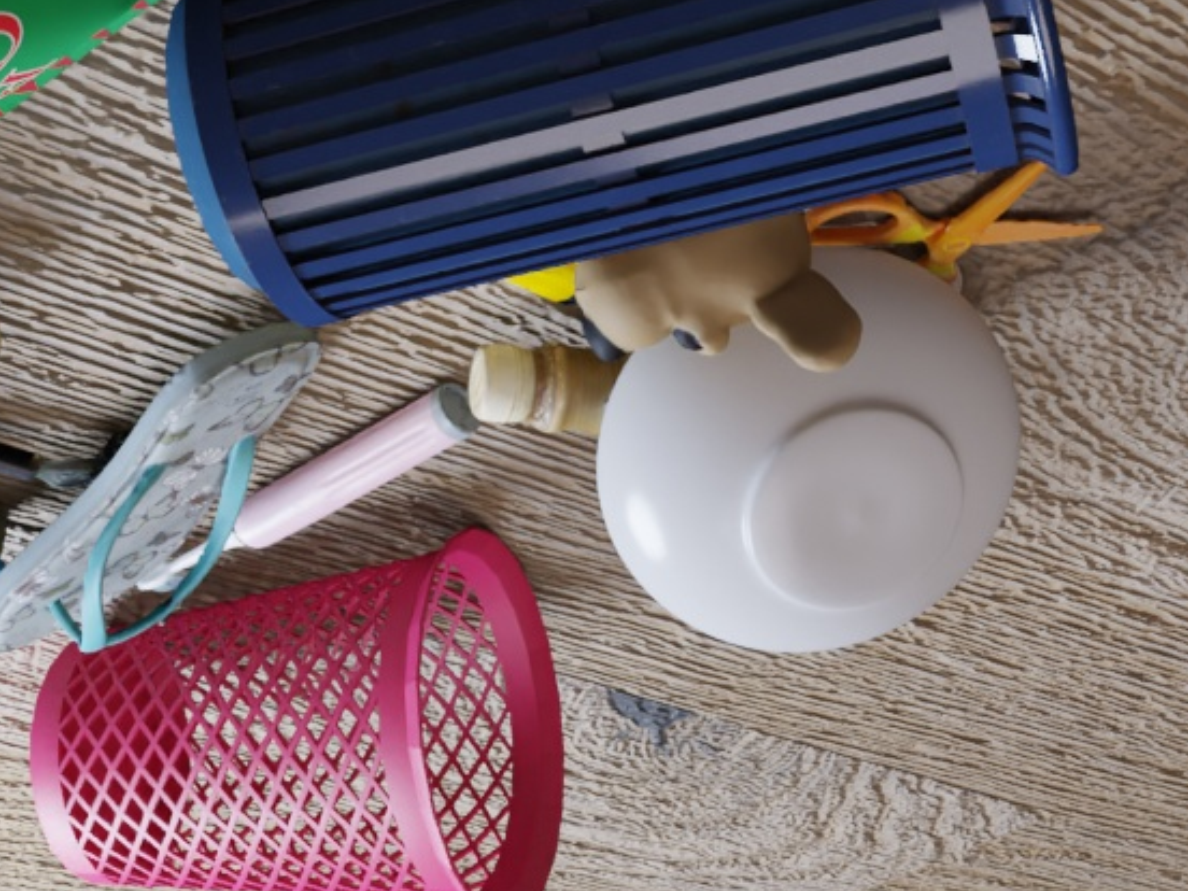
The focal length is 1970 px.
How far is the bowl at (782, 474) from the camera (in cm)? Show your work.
Edge pixels: (595, 450), (1019, 450)
Physical span across the line of sight ≈ 16.9 cm
Apparent span = 1019 - 595 = 424 px
Distance = focal length × physical span / apparent span = 1970 × 16.9 / 424 = 78.5 cm
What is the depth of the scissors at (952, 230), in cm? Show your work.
Edge pixels: (806, 219), (1047, 170)
Physical span across the line of sight ≈ 10.0 cm
Apparent span = √((1047 - 806)² + (219 - 170)²) = 246 px
Distance = focal length × physical span / apparent span = 1970 × 10.0 / 246 = 80.1 cm
